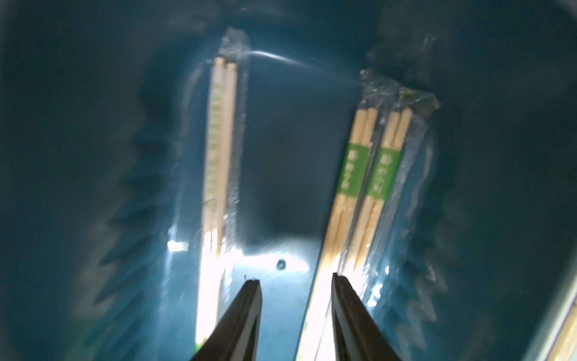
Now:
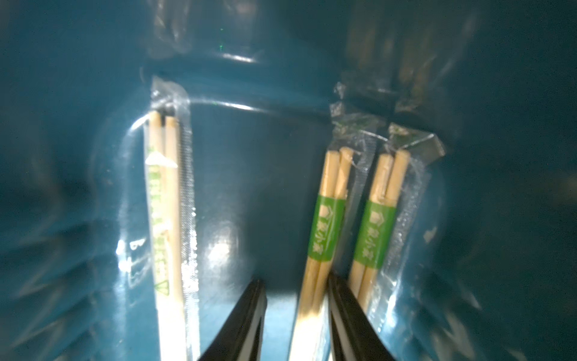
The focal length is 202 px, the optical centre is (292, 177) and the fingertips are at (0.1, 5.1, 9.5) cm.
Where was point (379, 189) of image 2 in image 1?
[389, 138]
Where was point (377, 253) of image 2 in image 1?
[384, 188]
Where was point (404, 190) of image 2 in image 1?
[407, 138]
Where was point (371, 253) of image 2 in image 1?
[380, 188]
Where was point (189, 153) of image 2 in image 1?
[245, 93]
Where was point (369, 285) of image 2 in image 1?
[377, 213]
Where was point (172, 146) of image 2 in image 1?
[231, 86]
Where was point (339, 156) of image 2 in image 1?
[366, 113]
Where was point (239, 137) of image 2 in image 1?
[286, 87]
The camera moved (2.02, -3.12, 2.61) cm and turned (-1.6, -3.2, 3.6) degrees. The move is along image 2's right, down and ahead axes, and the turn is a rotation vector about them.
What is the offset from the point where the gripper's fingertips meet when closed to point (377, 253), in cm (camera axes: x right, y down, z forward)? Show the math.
In image 1: (384, 188)
Lens distortion: small
Corrected for the turn = (384, 188) rotated by (1.6, 3.2, -3.6) degrees = (398, 176)
Parallax in y = 176 - 253 = -77 px
Pixels from centre = 176 - 177 = -1 px
Depth = (focal length × move down - pixels from centre × move ahead) / parallax = (202 × (-3.12) - (-1) × 2.61) / (-77) = (-630.24 - (-2.61)) / (-77) = -627.63 / (-77) = 8.2 cm
Right of the camera ≈ 3.4 cm
Down from the camera ≈ 2.9 cm
Offset = (right, down, depth) - fingertips = (3.4, 2.9, 8.2) - (0.1, 5.1, 9.5) = (3.3, -2.2, -1.3) cm
Between the fingers? no
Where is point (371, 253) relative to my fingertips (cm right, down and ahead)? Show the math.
In image 1: (380, 188)
Lens distortion: small
Corrected for the turn = (380, 188) rotated by (1.6, 3.2, -3.6) degrees = (394, 177)
Parallax in y = 177 - 253 = -76 px
Pixels from centre = 177 - 177 = 0 px
Depth = (focal length × move down - pixels from centre × move ahead) / parallax = (202 × (-3.12) - 0 × 2.61) / (-76) = (-630.24 - 0) / (-76) = -630.24 / (-76) = 8.3 cm
Right of the camera ≈ 3.2 cm
Down from the camera ≈ 2.9 cm
Offset = (right, down, depth) - fingertips = (3.2, 2.9, 8.3) - (0.1, 5.1, 9.5) = (3.1, -2.2, -1.2) cm
Between the fingers? no
